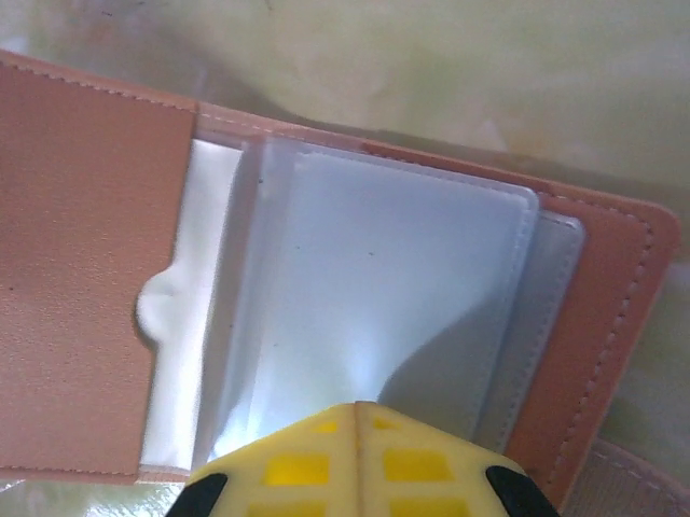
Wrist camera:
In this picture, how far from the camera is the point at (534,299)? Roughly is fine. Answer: 8 cm
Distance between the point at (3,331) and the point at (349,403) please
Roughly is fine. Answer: 9 cm
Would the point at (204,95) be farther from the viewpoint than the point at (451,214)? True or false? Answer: True
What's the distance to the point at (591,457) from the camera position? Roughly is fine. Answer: 7 cm
